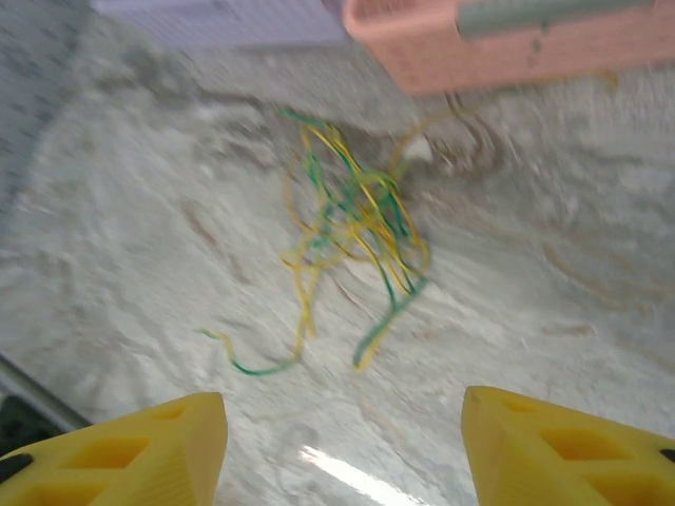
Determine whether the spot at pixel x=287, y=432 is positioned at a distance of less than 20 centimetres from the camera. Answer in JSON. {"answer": false}
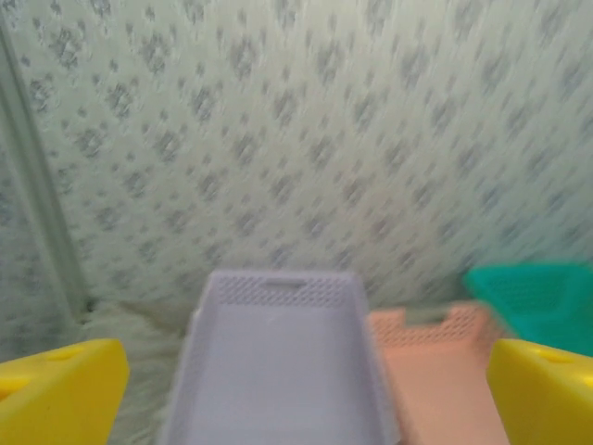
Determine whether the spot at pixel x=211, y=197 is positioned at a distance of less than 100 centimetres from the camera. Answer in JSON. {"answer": true}
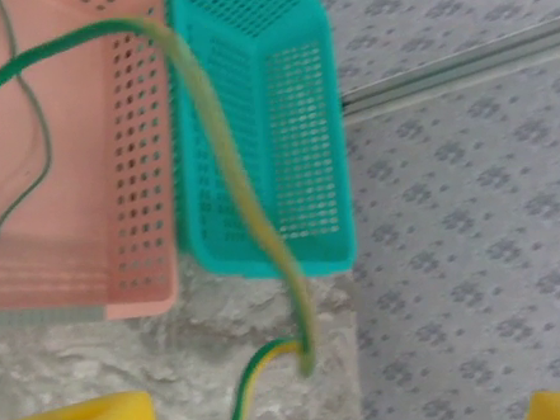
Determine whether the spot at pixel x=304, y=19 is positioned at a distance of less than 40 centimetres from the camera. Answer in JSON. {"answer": false}
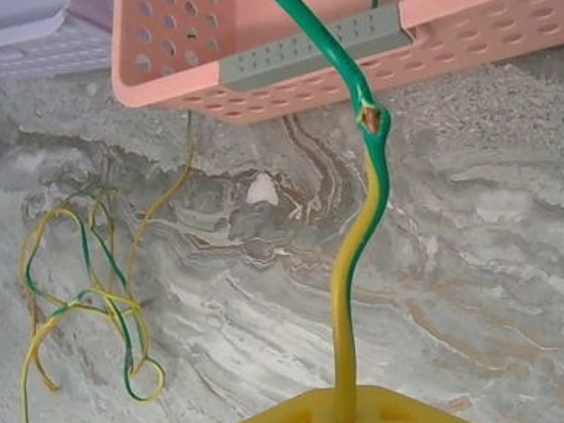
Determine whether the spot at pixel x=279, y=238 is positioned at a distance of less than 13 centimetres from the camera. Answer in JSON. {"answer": false}
